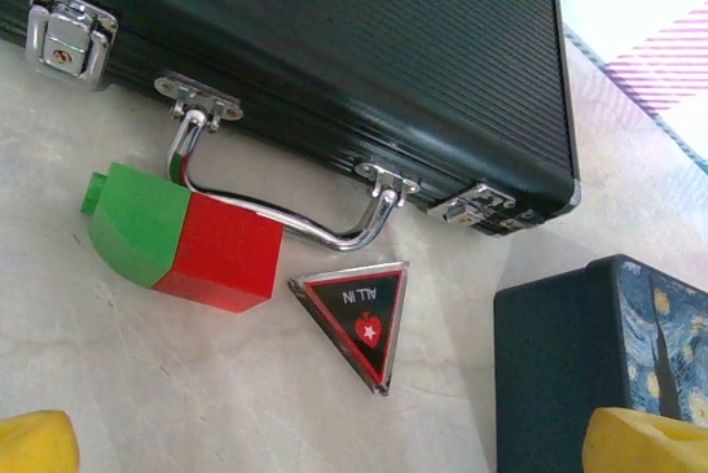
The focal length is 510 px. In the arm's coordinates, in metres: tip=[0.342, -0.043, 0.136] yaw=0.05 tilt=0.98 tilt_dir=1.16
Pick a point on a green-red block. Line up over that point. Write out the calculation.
Green-red block: pixel (184, 239)
Going straight down, the gripper lands at: (153, 446)
Offset right in the image ≈ -0.007 m, ignoring height (the point only appears right of the landing spot because of the viewpoint)
Offset up in the image ≈ 0.068 m
Image right, in the arm's axes = (cos(yaw), sin(yaw)) = (cos(0.05), sin(0.05)) = (0.999, 0.050)
Image up, in the arm's axes = (-sin(yaw), cos(yaw)) = (-0.050, 0.999)
Move = offset right × image right + offset up × image up = -0.007 × (0.999, 0.050) + 0.068 × (-0.050, 0.999) = (-0.010, 0.068) m
Goal = tip + move = (0.342, -0.043) + (-0.010, 0.068) = (0.332, 0.025) m
Distance to move = √((-0.010)² + 0.068²) = 0.069 m
Lined up before moving (within 0.02 m)? 0.069 ≥ 0.02, so no
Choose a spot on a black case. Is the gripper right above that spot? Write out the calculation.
Black case: pixel (308, 39)
Going straight down, the gripper lands at: (153, 446)
Offset right in the image ≈ 0.022 m
Offset up in the image ≈ 0.143 m
Image right, in the arm's axes = (cos(yaw), sin(yaw)) = (cos(0.05), sin(0.05)) = (0.999, 0.050)
Image up, in the arm's axes = (-sin(yaw), cos(yaw)) = (-0.050, 0.999)
Move = offset right × image right + offset up × image up = 0.022 × (0.999, 0.050) + 0.143 × (-0.050, 0.999) = (0.015, 0.144) m
Goal = tip + move = (0.342, -0.043) + (0.015, 0.144) = (0.357, 0.101) m
Distance to move = √(0.015² + 0.144²) = 0.145 m
Lined up (within 0.02 m)? 0.145 ≥ 0.02, so no
